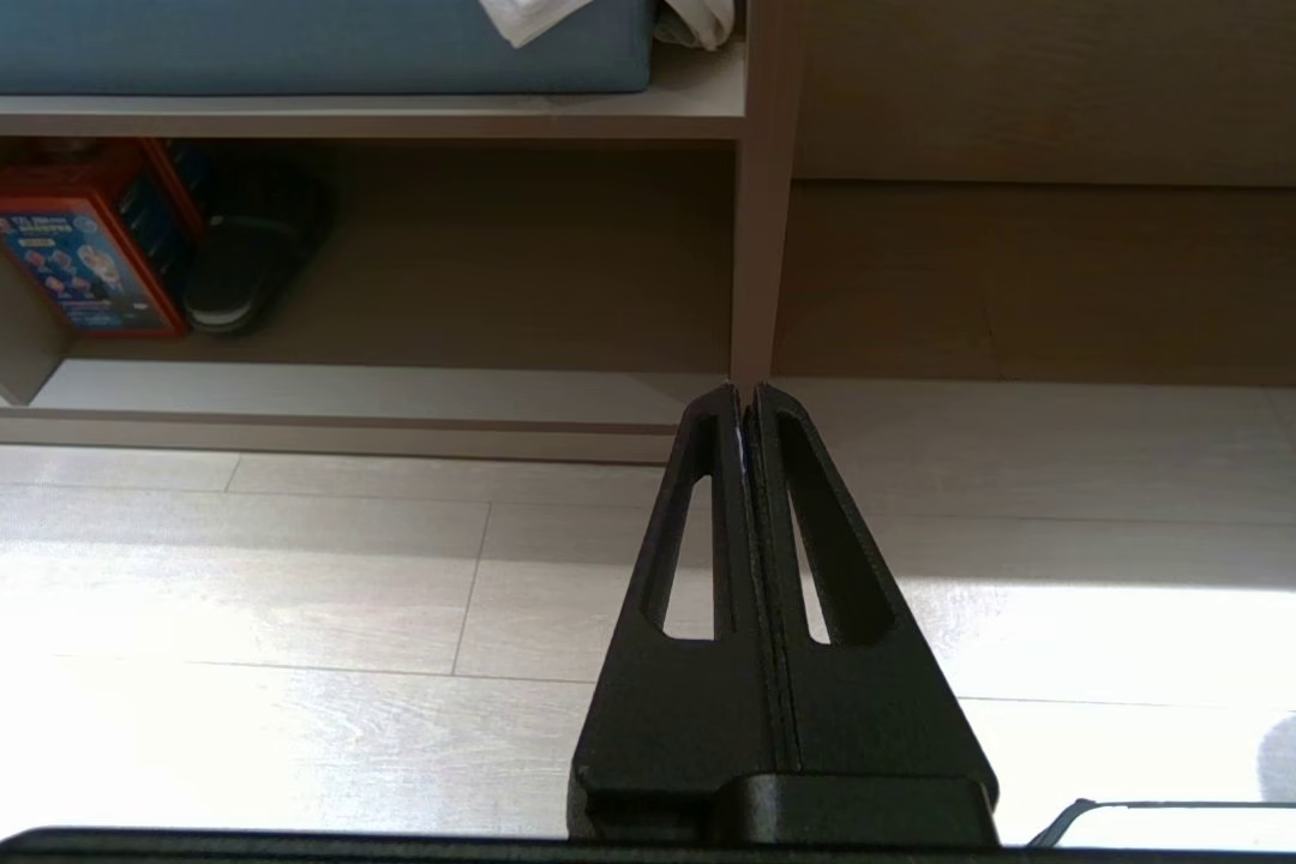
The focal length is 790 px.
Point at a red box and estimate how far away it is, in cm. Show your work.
Position in the image: (77, 211)
Endpoints: (35, 284), (172, 206)
Size in the image = √((172 - 35)² + (284 - 206)²) = 158 px
True size ≈ 16.7 cm
Distance = focal length · true size / size in the image = 790 · 16.7 / 158 = 83.5 cm
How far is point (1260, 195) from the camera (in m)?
1.137
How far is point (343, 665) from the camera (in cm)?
76.7
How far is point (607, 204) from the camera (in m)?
1.052
